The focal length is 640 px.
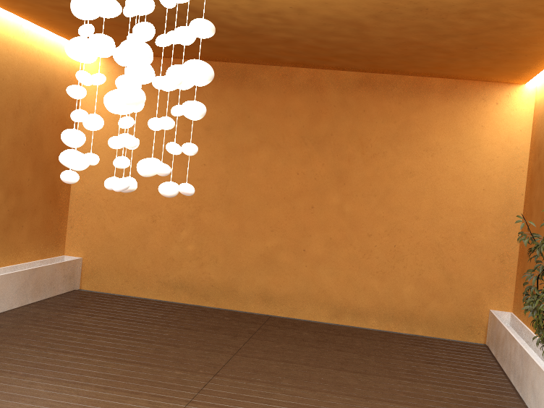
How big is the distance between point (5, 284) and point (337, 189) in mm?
3761

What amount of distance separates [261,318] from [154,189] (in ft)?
6.85

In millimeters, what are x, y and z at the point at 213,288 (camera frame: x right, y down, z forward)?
(-721, 1032, 7900)

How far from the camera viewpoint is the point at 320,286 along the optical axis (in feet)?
25.1

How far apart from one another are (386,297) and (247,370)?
266 centimetres

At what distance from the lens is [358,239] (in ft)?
24.9

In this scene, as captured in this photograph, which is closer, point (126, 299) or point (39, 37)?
point (39, 37)

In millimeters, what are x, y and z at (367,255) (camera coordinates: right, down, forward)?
(1123, 601, 7561)

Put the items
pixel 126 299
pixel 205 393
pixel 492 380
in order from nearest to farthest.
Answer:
pixel 205 393
pixel 492 380
pixel 126 299

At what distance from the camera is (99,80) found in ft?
10.3

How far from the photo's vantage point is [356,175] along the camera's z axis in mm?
7572

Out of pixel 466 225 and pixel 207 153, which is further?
pixel 207 153

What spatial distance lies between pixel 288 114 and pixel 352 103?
0.78 meters

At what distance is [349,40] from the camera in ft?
19.7

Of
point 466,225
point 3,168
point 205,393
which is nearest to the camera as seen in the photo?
point 205,393

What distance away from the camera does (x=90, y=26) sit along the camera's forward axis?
2.98 meters

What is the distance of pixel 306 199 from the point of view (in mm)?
7680

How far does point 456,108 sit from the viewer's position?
7350 millimetres

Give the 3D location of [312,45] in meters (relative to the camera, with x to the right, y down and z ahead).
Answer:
(0.40, -1.58, 6.36)

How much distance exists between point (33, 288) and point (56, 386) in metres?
2.79

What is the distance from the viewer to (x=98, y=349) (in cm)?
559

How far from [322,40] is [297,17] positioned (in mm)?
828
